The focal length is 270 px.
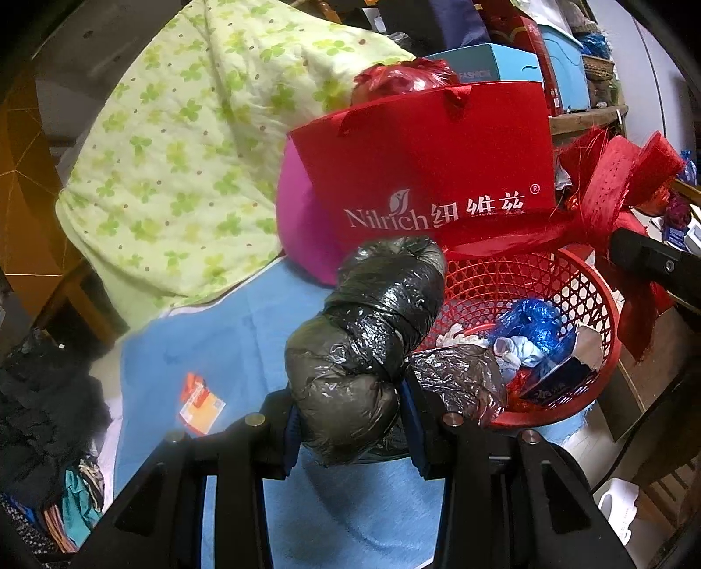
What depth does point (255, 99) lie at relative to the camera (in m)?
0.612

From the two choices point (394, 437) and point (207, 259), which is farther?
point (207, 259)

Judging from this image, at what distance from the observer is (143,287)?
88.4cm

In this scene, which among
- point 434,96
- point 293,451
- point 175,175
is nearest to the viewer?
point 293,451

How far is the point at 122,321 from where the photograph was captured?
0.897 metres

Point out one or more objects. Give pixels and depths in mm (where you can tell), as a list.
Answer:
- red mesh basket [582,280]
- blue sheet [228,342]: 572 mm
- red paper gift bag [438,174]: 285 mm
- green-flowered quilt [184,145]: 764 mm
- bow [614,187]

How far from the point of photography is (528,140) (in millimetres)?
224

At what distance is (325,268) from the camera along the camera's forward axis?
0.579m

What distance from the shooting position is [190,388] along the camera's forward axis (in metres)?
0.447

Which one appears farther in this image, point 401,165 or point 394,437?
point 401,165

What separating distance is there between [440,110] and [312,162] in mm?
203

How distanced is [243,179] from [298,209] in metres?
0.529

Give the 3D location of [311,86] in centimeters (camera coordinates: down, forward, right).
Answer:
(-56.0, 53.5, -10.1)

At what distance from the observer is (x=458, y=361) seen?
126mm

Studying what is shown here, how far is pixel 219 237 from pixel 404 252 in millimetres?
962

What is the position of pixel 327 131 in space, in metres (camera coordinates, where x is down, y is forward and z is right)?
(-0.219, 0.297, -0.030)

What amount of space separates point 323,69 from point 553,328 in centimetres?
72.4

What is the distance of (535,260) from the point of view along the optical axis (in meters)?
0.301
